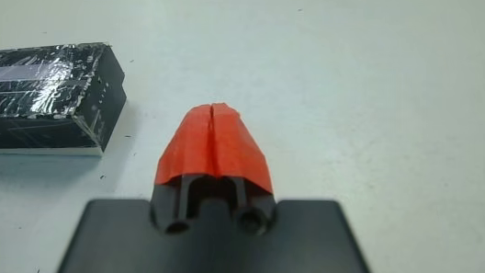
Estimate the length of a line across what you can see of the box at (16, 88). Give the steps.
Real size ≈ 5.8 cm
Opposite edges: (16, 49), (16, 149)
Apparent size = 149 - 49 = 100 px
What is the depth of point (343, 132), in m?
0.144
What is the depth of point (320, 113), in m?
0.155
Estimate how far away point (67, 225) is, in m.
0.123
